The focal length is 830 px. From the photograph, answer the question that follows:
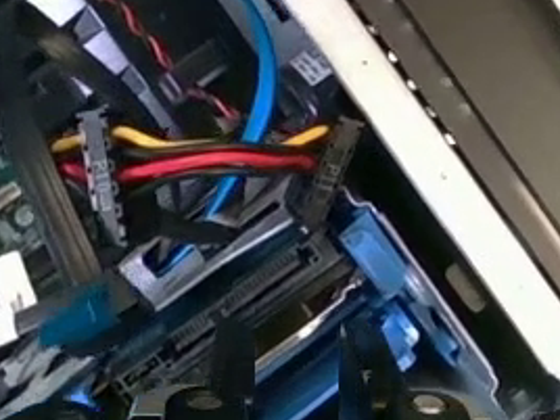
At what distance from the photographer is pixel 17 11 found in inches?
6.76

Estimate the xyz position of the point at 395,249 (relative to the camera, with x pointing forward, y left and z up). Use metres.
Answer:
(0.189, -0.026, -0.009)

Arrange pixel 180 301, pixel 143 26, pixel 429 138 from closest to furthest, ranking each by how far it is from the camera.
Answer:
pixel 429 138 < pixel 180 301 < pixel 143 26

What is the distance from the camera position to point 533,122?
0.17 meters

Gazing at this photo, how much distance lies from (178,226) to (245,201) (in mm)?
43

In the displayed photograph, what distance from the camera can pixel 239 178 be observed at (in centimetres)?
22.9

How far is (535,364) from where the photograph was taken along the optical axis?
0.18m

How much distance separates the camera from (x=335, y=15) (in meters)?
0.17

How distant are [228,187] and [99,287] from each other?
101 millimetres

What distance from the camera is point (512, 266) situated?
175mm

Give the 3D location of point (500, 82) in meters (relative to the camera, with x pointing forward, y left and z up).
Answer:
(0.169, -0.045, 0.026)

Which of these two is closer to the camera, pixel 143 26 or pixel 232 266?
pixel 232 266

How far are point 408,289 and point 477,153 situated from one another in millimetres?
46

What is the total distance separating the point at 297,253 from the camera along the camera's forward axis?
0.19m

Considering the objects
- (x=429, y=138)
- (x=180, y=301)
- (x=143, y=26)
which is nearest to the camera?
(x=429, y=138)

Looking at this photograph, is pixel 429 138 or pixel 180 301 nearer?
pixel 429 138

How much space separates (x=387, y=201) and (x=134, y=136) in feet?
0.22

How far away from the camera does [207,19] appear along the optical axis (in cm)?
22.7

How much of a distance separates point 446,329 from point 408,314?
0.01 metres

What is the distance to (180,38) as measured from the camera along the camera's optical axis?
0.744ft

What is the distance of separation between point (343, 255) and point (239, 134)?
0.192 feet

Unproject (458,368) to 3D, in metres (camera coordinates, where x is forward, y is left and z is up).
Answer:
(0.215, -0.045, -0.040)
